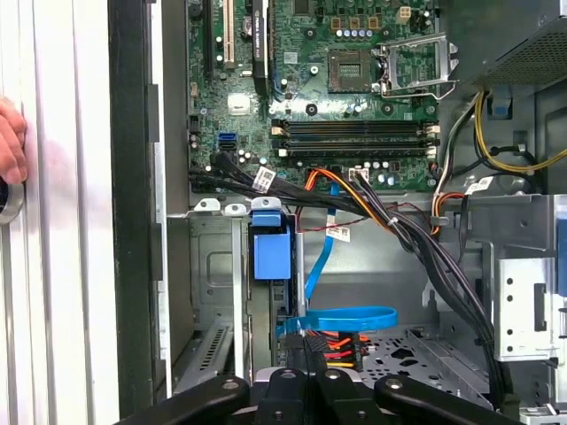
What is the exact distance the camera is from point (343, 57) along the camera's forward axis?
34.4cm

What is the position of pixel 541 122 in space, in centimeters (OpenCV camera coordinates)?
(26.6, -9.6, 35.5)

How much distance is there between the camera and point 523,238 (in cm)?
23.0

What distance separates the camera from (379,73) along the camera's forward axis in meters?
0.345

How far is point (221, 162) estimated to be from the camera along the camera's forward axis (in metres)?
0.296

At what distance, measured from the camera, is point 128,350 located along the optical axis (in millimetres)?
188

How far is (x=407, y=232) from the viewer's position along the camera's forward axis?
0.951 ft

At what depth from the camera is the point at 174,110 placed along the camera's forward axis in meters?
0.291

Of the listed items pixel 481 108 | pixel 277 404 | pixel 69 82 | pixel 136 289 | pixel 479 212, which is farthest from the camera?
pixel 69 82

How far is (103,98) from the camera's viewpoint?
36.1 centimetres

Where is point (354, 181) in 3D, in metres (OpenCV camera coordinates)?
(0.066, -0.031, 0.315)

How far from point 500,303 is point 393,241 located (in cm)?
16.5

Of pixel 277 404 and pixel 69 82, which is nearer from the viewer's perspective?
pixel 277 404

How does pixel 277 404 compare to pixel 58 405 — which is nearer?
pixel 277 404

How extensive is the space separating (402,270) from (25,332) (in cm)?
39.9

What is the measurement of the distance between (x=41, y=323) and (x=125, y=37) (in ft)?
1.050

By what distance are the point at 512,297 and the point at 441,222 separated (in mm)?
122
